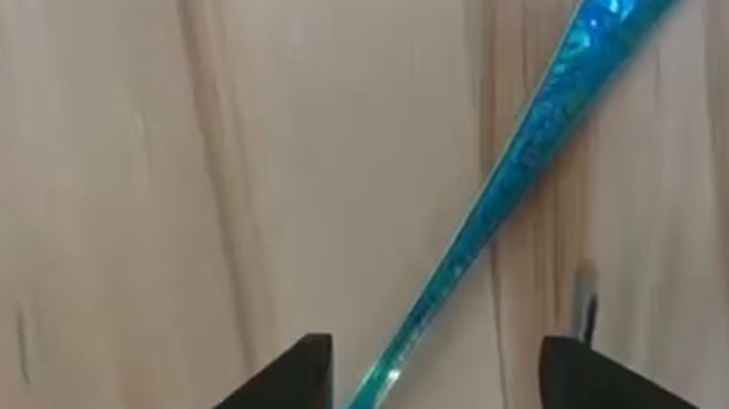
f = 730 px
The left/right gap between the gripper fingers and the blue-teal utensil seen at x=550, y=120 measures 2.4 cm right.
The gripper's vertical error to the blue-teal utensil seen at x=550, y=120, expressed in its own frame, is 2.9 cm up.
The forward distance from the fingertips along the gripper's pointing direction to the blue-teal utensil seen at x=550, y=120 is 4.4 cm.
